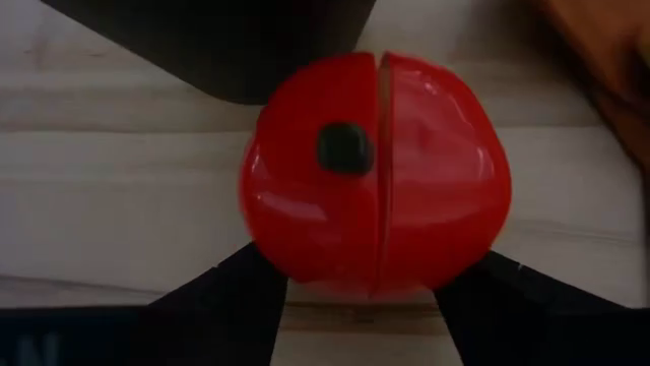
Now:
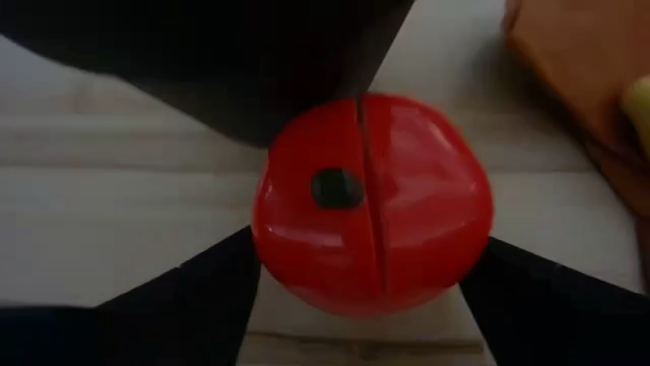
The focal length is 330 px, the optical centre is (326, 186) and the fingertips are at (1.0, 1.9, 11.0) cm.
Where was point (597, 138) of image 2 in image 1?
[610, 88]
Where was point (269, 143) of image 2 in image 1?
[261, 99]
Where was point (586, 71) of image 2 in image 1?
[603, 10]
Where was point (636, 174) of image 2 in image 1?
[648, 126]
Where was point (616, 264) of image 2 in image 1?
[622, 223]
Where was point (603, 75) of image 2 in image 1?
[621, 14]
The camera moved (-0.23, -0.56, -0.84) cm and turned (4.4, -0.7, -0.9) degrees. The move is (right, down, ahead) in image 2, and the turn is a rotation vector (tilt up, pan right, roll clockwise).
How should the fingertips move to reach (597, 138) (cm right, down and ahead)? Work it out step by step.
Match in image 1: (610, 88)
Lens distortion: small, but the point shifts too little to triangulate reliably
Depth by eye ≈ 11.7 cm
Right of the camera = (x − centre x) × depth ÷ focal length = (597 − 326) × 11.7 ÷ 330 = 9.6 cm
Down from the camera = (y − centre y) × depth ÷ focal length = (138 − 186) × 11.7 ÷ 330 = -1.7 cm
From the fingertips = (right, down, depth) − fingertips = (9.6, -1.7, 11.7) − (1.0, 1.9, 11.0) = (8.6, -3.6, 0.7) cm
Between the fingers? no
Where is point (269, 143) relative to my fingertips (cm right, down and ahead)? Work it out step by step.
Match in image 1: (261, 99)
Lens distortion: small
Without the rotation = (261, 99) rotated by (-4.4, 0.7, 0.9) degrees = (267, 125)
Disparity in y = 125 − 143 = -18 px
Pixels from centre = 125 − 186 = -61 px
Depth = (focal length × move down − pixels from centre × move ahead) ÷ disparity = (330 × (-0.56) − (-61) × (-0.84)) ÷ (-18) = (-184.8 − 51.24) ÷ (-18) = -236.04 ÷ (-18) = 13.1 cm
Right of the camera = (x − centre x) × depth ÷ focal length = (269 − 326) × 13.1 ÷ 330 = -2.3 cm
Down from the camera = (y − centre y) × depth ÷ focal length = (143 − 186) × 13.1 ÷ 330 = -1.7 cm
From the fingertips = (right, down, depth) − fingertips = (-2.3, -1.7, 13.1) − (1.0, 1.9, 11.0) = (-3.3, -3.6, 2.1) cm
Between the fingers? no
